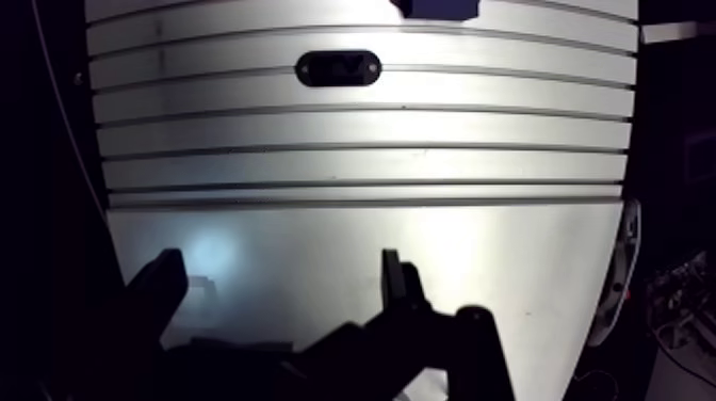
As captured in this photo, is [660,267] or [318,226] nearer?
[318,226]

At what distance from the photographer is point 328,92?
49.3 centimetres

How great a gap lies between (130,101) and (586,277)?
743 mm

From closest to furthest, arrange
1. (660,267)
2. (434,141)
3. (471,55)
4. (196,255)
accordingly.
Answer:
(471,55), (434,141), (196,255), (660,267)

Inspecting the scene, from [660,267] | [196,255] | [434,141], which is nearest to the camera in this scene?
[434,141]

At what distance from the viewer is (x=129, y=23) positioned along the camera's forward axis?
448 millimetres

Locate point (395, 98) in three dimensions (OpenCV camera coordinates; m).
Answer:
(0.053, -0.141, 0.497)

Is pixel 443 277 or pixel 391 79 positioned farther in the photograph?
pixel 443 277

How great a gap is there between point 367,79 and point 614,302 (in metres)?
0.548

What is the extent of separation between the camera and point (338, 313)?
601 mm

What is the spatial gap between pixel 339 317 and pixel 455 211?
23.3cm

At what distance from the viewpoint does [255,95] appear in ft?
1.614

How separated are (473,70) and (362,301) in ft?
1.179

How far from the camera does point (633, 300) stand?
1776 mm

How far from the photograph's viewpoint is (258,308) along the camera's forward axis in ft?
1.962

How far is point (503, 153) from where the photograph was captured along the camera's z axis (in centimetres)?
52.4

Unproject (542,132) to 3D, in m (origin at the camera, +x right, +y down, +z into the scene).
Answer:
(0.260, -0.108, 0.512)

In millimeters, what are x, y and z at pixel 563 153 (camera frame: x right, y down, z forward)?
(298, -83, 523)

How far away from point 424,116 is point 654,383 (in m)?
2.608

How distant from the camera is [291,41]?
1.535ft

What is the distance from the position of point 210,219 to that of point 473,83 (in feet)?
1.294

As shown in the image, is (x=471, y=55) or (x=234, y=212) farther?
(x=234, y=212)

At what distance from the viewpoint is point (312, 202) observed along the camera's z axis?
546 millimetres
